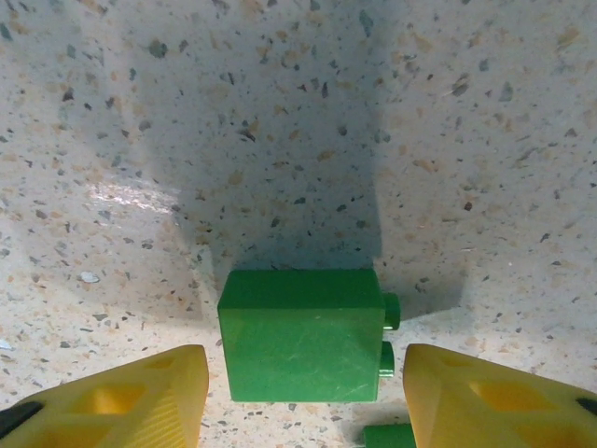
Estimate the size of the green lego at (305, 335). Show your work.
Real span ≈ 3.8 cm
Endpoints: (222, 335), (381, 335)
Span in the image = 381 - 222 = 159 px
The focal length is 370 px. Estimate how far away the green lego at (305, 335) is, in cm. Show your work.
Depth = focal length * real span / span in the image = 370 * 3.8 / 159 = 8.8 cm
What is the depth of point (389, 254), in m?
0.09
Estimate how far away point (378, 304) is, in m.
0.08
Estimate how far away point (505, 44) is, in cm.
7.2
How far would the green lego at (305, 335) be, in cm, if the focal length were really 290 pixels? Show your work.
Depth = focal length * real span / span in the image = 290 * 3.8 / 159 = 6.9 cm
